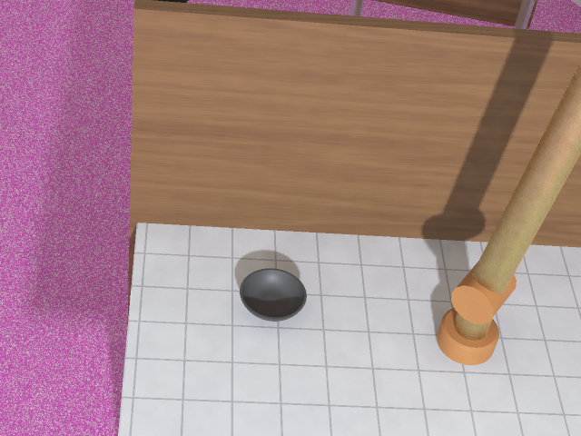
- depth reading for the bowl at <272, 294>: 1.46 m
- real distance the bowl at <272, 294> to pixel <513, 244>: 0.35 m
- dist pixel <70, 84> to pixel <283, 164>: 1.79 m
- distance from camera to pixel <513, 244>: 1.27 m
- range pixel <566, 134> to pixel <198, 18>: 0.45 m
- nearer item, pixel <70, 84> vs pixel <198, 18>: Pixel <198, 18>
